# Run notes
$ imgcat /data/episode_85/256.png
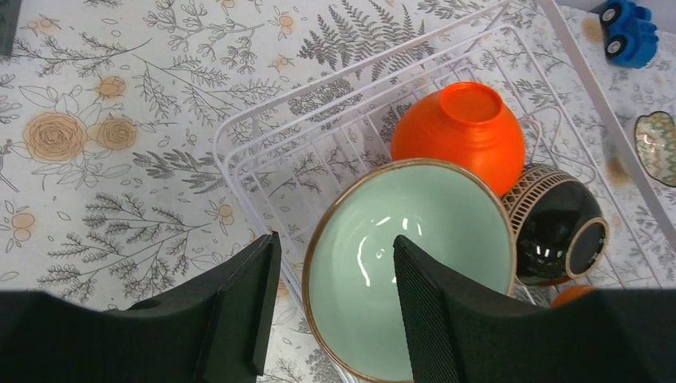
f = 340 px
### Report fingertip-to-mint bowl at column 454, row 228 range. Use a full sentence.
The gap from the gripper tips to the mint bowl at column 454, row 228 is around 3.4 inches.

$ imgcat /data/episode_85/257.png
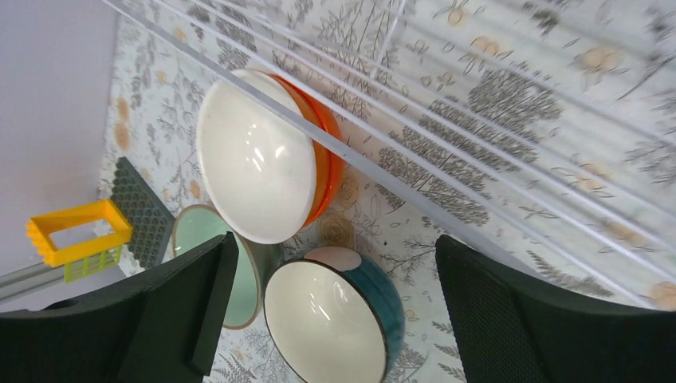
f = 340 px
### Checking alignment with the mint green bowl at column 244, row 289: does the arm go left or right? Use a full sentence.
To line up with the mint green bowl at column 244, row 289, the gripper must shift left.

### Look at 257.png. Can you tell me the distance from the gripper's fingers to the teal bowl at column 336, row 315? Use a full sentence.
The Euclidean distance from the gripper fingertips to the teal bowl at column 336, row 315 is 7.7 inches.

